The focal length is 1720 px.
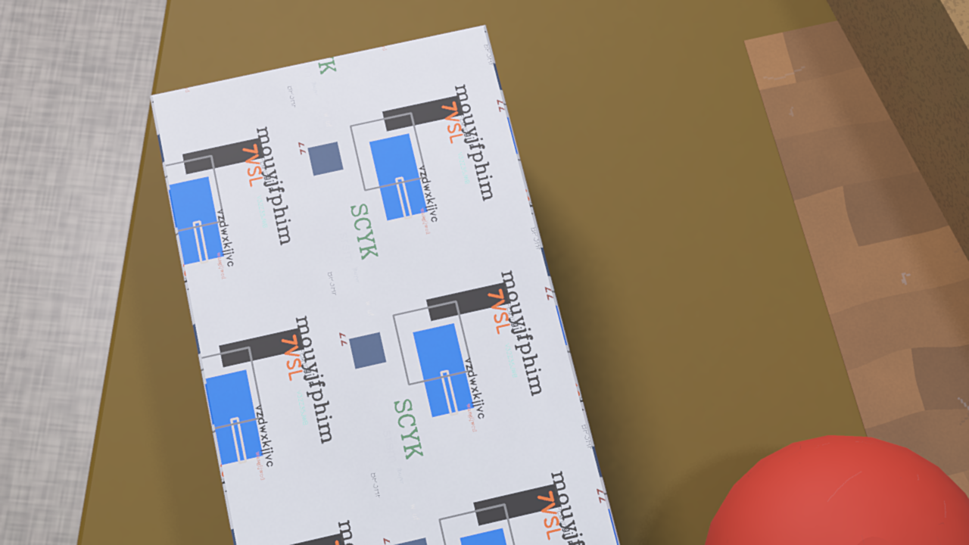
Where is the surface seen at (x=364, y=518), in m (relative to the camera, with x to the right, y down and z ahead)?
(-0.032, 0.066, 0.460)

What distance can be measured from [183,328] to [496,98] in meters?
0.130

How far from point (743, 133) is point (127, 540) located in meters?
0.236

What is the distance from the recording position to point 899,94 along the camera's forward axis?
21.79 inches

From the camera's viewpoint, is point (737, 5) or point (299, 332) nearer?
point (299, 332)

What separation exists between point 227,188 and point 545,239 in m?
0.115

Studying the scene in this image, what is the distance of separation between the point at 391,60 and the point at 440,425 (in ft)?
0.362

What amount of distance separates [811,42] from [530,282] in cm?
15.9

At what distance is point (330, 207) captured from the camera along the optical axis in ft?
1.600

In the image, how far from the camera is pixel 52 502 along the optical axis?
1.486m

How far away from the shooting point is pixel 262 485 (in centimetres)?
46.2

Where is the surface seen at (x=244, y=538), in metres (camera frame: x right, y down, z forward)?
(-0.064, 0.071, 0.458)

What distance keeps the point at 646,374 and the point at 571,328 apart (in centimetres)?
2.8

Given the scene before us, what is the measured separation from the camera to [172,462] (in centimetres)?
53.2

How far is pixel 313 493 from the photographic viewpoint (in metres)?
0.462

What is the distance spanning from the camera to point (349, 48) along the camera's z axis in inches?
22.72

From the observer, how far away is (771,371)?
1.776ft

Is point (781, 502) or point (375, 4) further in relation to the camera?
point (375, 4)

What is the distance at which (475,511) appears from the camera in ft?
1.509

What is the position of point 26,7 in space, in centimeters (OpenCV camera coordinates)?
(-43.6, -25.3, 163.7)
